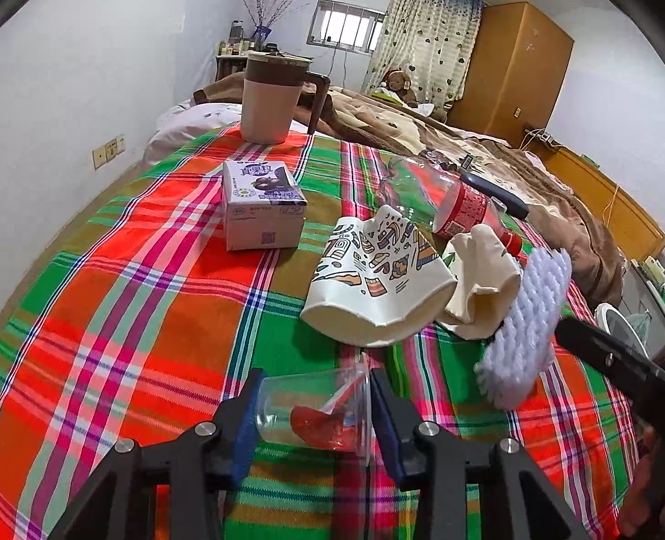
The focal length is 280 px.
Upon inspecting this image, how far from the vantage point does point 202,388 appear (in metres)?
0.10

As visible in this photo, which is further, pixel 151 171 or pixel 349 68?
pixel 349 68

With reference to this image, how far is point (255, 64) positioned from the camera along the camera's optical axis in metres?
0.28

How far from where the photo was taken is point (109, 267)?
0.14 metres

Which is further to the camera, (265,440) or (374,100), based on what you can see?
(374,100)

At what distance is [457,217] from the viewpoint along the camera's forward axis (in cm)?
22.8

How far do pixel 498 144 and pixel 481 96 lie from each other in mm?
559

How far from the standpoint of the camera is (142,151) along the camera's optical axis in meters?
1.17

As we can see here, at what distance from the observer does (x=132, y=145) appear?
1.06 meters

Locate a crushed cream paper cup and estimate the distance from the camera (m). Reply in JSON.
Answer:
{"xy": [481, 288], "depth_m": 0.157}

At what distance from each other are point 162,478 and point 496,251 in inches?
8.12

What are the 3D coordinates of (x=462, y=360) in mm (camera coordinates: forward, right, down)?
(153, 80, 53)

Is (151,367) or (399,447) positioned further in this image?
(151,367)

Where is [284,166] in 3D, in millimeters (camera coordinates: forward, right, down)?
(206, -36, -81)

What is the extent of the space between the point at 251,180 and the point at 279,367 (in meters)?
0.12

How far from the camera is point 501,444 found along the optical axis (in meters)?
0.06

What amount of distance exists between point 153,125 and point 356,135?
127.9 cm

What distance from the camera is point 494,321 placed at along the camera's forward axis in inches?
5.96
